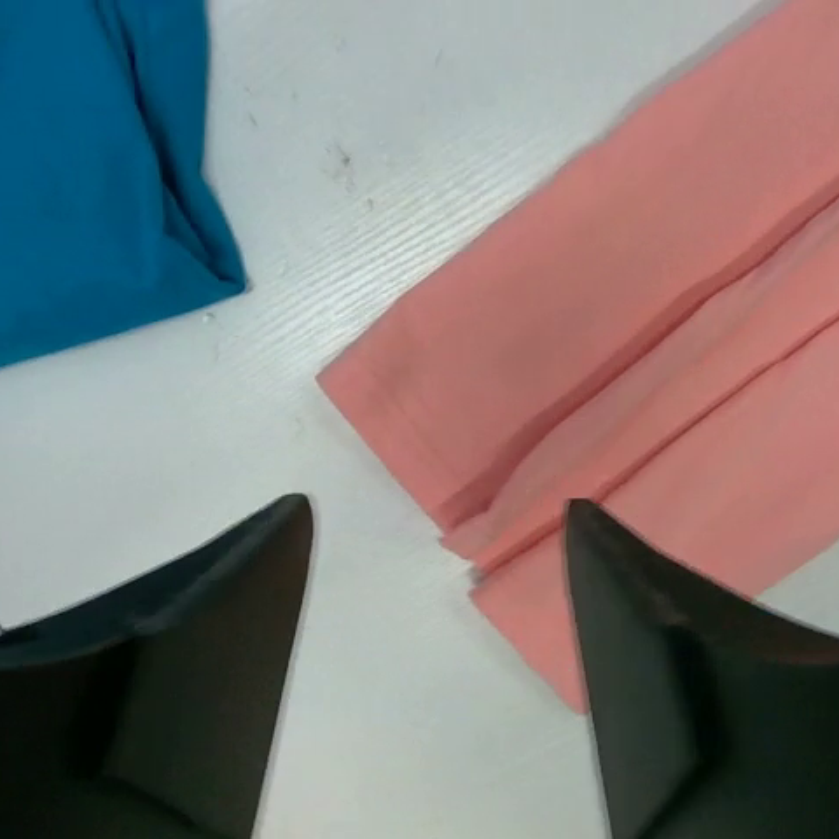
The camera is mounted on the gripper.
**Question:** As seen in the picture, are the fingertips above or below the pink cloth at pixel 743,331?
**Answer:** The fingertips appear below the pink cloth at pixel 743,331 in the picture.

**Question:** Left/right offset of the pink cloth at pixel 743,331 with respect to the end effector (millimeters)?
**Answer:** Measured left/right from the fingertips, the pink cloth at pixel 743,331 sits 134 mm right.

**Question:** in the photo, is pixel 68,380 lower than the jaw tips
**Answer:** No.

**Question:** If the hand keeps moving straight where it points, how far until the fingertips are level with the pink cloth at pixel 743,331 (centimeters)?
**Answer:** In the pointing direction, the distance still to close between the jaws and the pink cloth at pixel 743,331 is 15.4 cm.

